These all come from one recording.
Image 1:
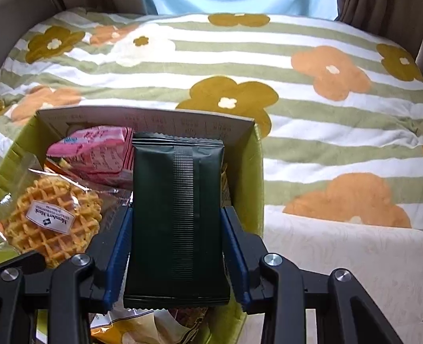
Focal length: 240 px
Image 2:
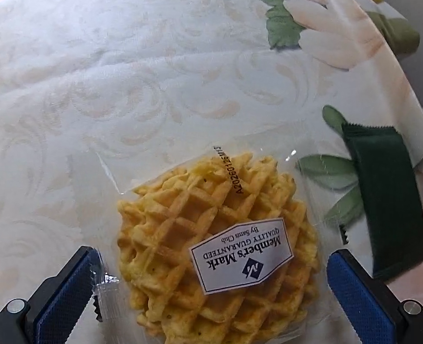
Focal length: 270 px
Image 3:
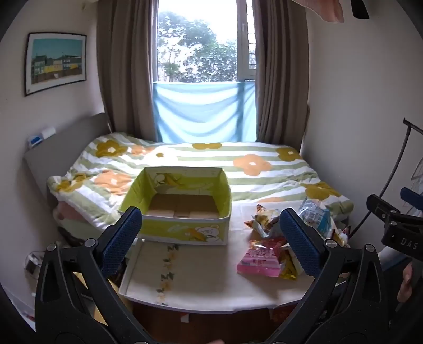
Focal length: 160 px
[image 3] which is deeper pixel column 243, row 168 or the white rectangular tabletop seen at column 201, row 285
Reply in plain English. Farther: pixel column 243, row 168
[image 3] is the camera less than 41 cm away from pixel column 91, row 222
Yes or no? No.
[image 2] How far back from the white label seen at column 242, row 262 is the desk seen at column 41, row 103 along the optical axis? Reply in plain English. Close to 4.1 cm.
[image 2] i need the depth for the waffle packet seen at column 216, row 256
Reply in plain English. 8.8 cm or so.
